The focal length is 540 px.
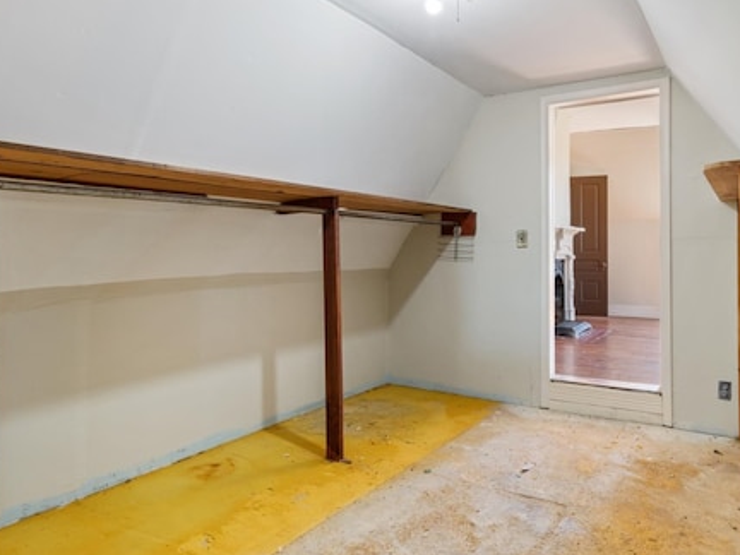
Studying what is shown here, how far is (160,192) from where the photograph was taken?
2.50 meters

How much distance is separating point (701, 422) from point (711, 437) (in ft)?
0.36

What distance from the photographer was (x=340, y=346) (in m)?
3.01

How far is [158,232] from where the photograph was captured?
9.03 ft

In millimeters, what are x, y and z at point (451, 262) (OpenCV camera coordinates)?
(644, -115, 4149)

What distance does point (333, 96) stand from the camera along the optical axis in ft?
9.32

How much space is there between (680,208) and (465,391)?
2.02m

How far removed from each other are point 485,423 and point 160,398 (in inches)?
76.6

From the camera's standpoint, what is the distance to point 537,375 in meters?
3.75

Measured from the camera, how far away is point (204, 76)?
7.49ft

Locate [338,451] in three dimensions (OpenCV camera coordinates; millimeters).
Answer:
(-160, 941, 2979)

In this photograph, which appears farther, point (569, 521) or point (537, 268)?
point (537, 268)

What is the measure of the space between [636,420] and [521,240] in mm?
1418

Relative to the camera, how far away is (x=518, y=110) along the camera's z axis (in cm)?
376

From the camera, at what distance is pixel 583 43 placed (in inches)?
112

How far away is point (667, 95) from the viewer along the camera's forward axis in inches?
125

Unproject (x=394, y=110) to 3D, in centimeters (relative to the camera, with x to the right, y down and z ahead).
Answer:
(16, -103, 329)

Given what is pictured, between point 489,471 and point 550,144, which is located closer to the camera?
point 489,471

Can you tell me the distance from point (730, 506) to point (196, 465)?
8.63ft

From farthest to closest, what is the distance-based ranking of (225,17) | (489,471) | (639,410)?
(639,410), (489,471), (225,17)

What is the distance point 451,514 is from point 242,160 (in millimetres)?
1914

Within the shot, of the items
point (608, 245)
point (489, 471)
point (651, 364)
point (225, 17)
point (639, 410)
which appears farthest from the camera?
point (608, 245)

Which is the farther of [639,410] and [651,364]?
[651,364]
